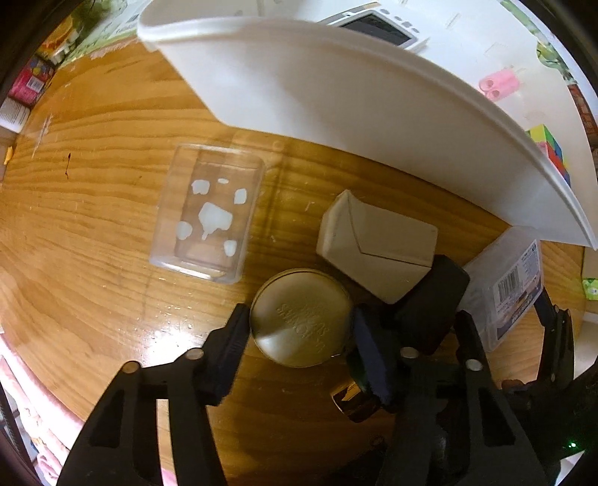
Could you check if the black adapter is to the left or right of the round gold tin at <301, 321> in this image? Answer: right
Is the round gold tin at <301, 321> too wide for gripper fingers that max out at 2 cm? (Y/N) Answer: Y
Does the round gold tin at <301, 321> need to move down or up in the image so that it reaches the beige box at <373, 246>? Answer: up
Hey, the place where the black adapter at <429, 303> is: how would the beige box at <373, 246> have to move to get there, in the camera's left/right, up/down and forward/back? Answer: 3.5 cm to the right / 3.0 cm down / 0.4 cm forward
